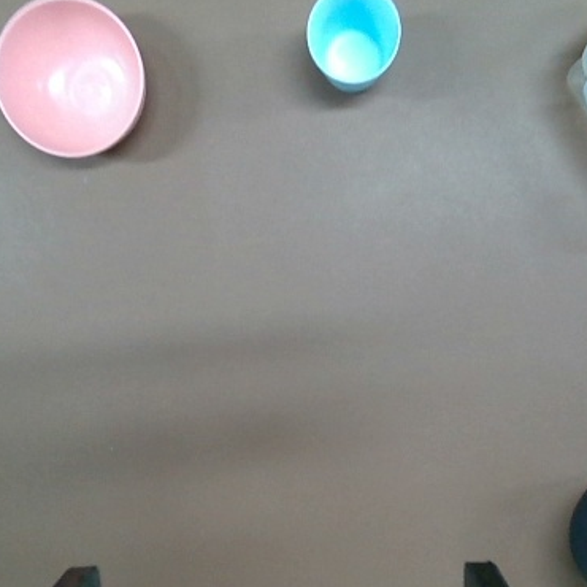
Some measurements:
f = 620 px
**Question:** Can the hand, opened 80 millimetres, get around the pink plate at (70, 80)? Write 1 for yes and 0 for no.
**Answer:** 0

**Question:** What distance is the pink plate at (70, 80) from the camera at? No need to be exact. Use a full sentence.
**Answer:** The camera sees the pink plate at (70, 80) at a depth of 583 millimetres.

